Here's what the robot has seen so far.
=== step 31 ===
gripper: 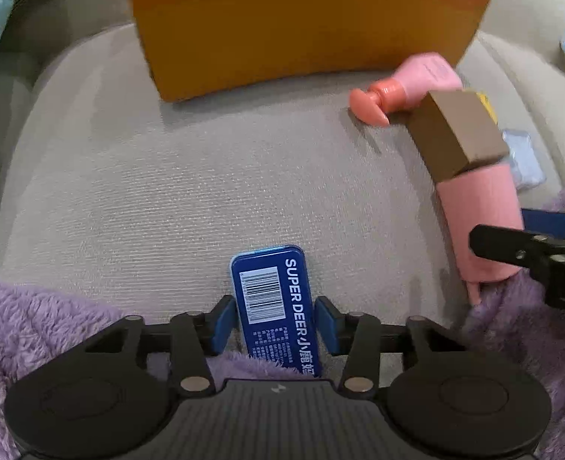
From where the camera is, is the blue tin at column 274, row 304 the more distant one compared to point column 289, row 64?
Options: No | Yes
No
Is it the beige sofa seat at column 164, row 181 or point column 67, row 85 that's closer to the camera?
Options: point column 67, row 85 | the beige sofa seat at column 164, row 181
the beige sofa seat at column 164, row 181
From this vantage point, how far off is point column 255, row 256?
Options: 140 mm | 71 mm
140 mm
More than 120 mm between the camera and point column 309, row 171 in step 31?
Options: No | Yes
Yes
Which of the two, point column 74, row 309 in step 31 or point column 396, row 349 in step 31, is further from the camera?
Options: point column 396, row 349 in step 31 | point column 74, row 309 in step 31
point column 74, row 309 in step 31
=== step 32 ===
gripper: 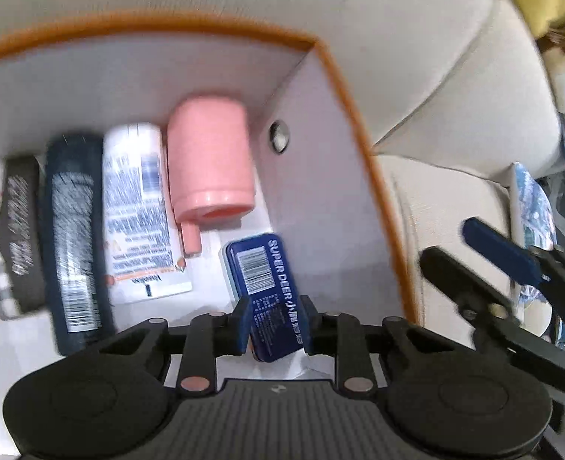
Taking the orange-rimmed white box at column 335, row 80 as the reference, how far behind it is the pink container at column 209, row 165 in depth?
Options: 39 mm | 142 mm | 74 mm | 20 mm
20 mm
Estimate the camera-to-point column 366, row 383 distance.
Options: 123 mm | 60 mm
60 mm
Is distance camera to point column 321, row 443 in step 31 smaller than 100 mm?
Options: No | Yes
Yes
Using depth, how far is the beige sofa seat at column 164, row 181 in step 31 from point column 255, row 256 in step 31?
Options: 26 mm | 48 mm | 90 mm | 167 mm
90 mm
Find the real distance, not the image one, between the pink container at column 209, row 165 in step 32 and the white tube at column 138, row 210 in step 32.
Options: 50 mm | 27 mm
50 mm
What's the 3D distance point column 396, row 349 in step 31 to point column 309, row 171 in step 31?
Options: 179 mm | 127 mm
127 mm
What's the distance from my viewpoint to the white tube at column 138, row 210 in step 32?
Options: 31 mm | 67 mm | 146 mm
146 mm
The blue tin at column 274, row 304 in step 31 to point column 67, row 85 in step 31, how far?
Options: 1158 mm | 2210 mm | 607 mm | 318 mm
318 mm
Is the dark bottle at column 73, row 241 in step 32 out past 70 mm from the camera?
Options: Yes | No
Yes
